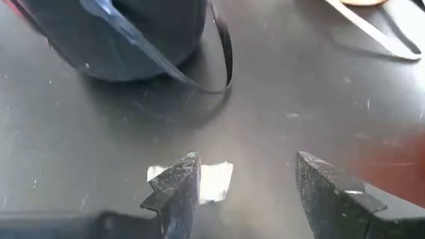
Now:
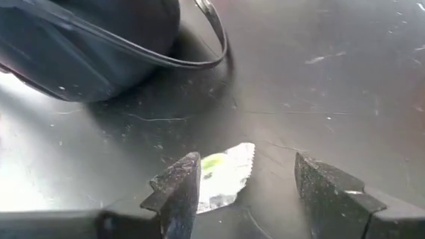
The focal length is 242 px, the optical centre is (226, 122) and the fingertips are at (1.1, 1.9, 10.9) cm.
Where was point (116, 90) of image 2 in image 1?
[128, 78]
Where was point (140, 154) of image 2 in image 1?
[136, 142]
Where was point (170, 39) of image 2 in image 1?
[188, 52]
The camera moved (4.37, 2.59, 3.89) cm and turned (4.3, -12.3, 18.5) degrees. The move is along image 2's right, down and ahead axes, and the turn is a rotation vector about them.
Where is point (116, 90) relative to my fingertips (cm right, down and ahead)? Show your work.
In image 1: (128, 78)
Lens distortion: small
With the camera's turn undone = (128, 78) rotated by (-4.3, 12.3, -18.5) degrees = (179, 121)
Parallax in x = 179 - 116 = 63 px
Pixels from centre = 179 - 226 = -47 px
Depth = (focal length × move right - pixels from centre × move ahead) / parallax = (242 × 4.37 - (-47) × 3.89) / 63 = (1057.54 - (-182.83)) / 63 = 1240.37 / 63 = 19.7 cm
Right of the camera = (x - centre x) × depth / focal length = (116 - 226) × 19.7 / 242 = -9.0 cm
Down from the camera = (y - centre y) × depth / focal length = (90 - 122) × 19.7 / 242 = -2.6 cm
From the fingertips = (right, down, depth) - fingertips = (-9.0, -2.6, 19.7) - (1.1, 1.9, 10.9) = (-10.1, -4.5, 8.8) cm
Would closing now pinch that exact spot? no
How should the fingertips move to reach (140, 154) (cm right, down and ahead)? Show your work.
In image 1: (136, 142)
Lens distortion: small
With the camera's turn undone = (136, 142) rotated by (-4.3, 12.3, -18.5) degrees = (203, 177)
Parallax in x = 203 - 140 = 63 px
Pixels from centre = 203 - 226 = -23 px
Depth = (focal length × move right - pixels from centre × move ahead) / parallax = (242 × 4.37 - (-23) × 3.89) / 63 = (1057.54 - (-89.47)) / 63 = 1147.01 / 63 = 18.2 cm
Right of the camera = (x - centre x) × depth / focal length = (140 - 226) × 18.2 / 242 = -6.5 cm
Down from the camera = (y - centre y) × depth / focal length = (154 - 122) × 18.2 / 242 = 2.4 cm
From the fingertips = (right, down, depth) - fingertips = (-6.5, 2.4, 18.2) - (1.1, 1.9, 10.9) = (-7.6, 0.5, 7.3) cm
Would closing now pinch that exact spot? no
